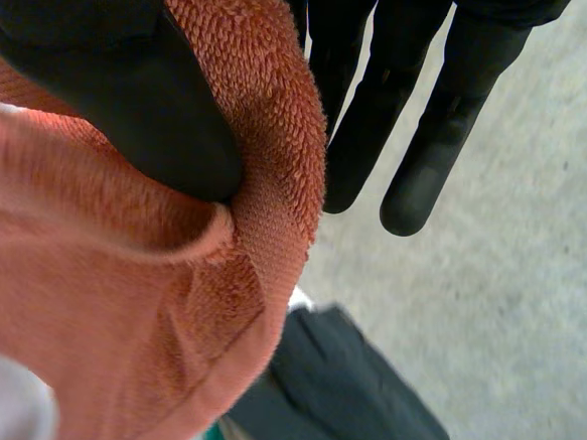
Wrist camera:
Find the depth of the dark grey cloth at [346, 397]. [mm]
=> 309 mm.
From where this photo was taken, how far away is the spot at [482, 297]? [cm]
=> It's 68.3 cm away.
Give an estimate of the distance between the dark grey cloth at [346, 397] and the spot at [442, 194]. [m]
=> Estimated: 0.443 m.
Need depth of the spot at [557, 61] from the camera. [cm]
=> It's 58.1 cm away.
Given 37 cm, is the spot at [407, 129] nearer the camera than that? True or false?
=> false
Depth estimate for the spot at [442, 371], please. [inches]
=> Approximately 28.8 in.
